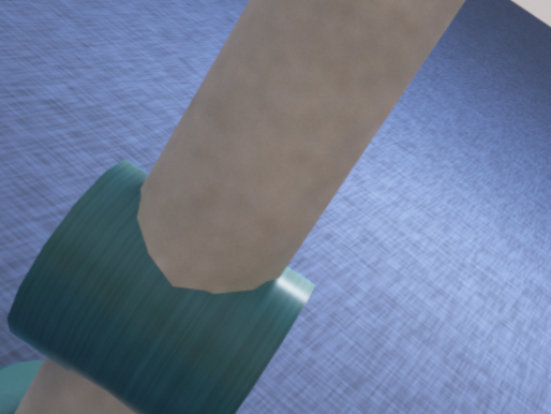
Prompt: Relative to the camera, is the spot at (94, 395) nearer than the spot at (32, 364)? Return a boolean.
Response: true

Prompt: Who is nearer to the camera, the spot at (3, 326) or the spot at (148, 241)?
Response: the spot at (148, 241)

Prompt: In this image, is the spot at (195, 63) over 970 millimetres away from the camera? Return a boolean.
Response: true

